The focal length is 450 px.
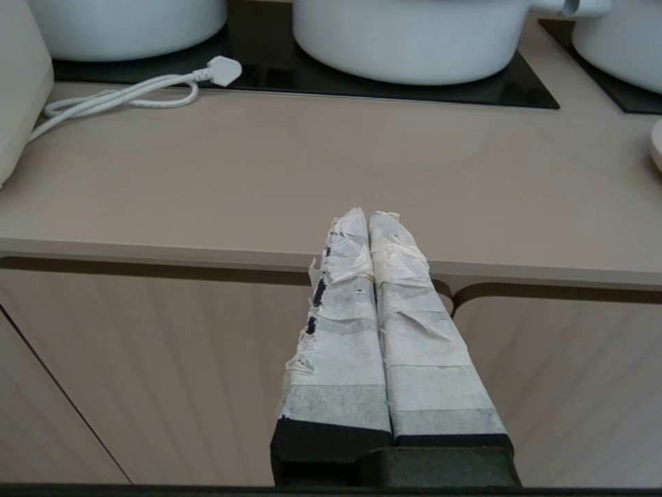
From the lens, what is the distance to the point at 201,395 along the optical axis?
20.15 inches

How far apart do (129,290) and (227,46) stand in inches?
15.64

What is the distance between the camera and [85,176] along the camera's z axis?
16.34 inches

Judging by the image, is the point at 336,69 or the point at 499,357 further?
the point at 336,69

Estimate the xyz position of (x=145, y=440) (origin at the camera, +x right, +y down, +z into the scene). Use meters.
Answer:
(-0.251, 0.261, 0.608)

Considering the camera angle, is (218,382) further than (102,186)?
Yes

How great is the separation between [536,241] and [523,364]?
14.0cm

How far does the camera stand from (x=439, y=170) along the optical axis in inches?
17.59

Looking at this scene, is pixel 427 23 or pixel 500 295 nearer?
pixel 500 295

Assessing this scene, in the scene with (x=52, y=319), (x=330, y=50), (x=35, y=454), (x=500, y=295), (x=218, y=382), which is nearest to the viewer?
(x=500, y=295)

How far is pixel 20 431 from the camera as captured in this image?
1.984 feet

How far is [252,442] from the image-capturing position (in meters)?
0.599

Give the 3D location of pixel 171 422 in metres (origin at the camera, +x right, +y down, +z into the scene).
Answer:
(-0.200, 0.218, 0.564)

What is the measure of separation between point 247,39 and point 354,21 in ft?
0.629

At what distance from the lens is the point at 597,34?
0.627 meters

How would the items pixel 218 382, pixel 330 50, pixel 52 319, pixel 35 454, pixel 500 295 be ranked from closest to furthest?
1. pixel 500 295
2. pixel 52 319
3. pixel 218 382
4. pixel 330 50
5. pixel 35 454

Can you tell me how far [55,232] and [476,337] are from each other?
0.374m

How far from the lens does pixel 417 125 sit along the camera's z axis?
508 millimetres

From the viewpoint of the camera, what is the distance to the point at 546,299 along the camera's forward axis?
0.381 meters

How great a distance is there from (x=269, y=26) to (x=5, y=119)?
432mm

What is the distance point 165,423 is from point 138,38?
0.481 metres

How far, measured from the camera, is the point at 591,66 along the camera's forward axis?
25.83 inches

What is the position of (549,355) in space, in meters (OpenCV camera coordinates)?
(0.213, 0.104, 0.436)
